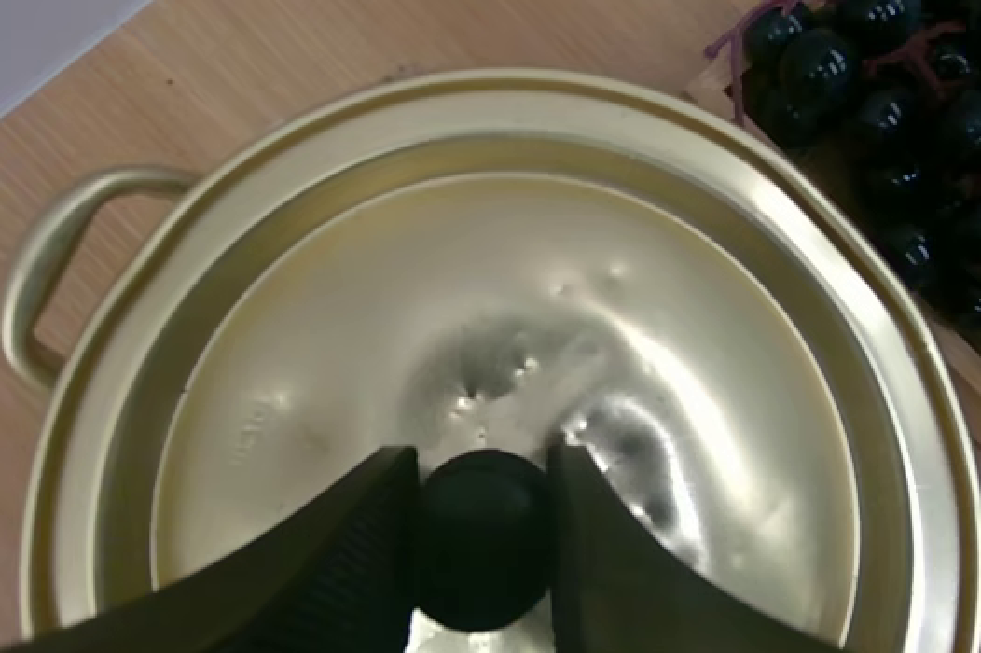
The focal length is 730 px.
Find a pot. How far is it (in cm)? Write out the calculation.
Position in the image: (513, 260)
Opposite edges: (3, 318), (966, 435)
Span in pixels = √((966 − 3)² + (435 − 318)²) = 970 px
Physical span ≈ 18.5 cm
Depth = focal length × physical span ÷ span in pixels = 730 × 18.5 ÷ 970 = 13.9 cm
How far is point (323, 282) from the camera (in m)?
0.143
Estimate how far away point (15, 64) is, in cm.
23.5
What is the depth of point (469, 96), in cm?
13.9
